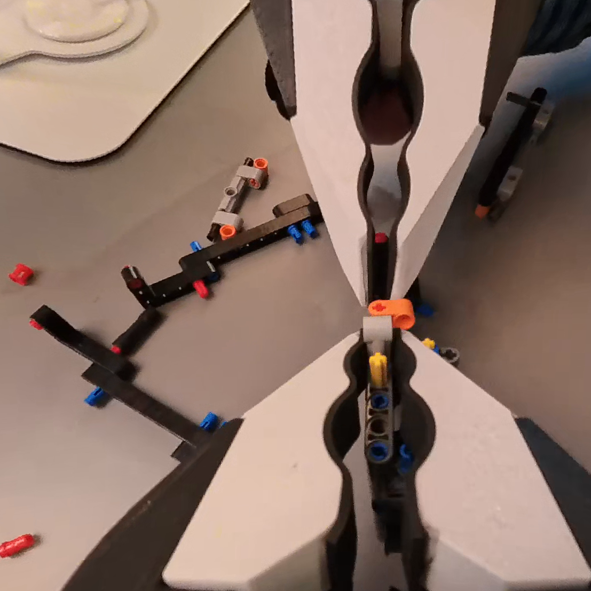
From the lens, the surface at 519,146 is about 252 mm away.
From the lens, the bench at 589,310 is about 202 mm away.
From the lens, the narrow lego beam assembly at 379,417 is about 111 mm away.
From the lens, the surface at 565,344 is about 193 mm away.
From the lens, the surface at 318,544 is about 62 mm away.
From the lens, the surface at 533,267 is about 221 mm away.
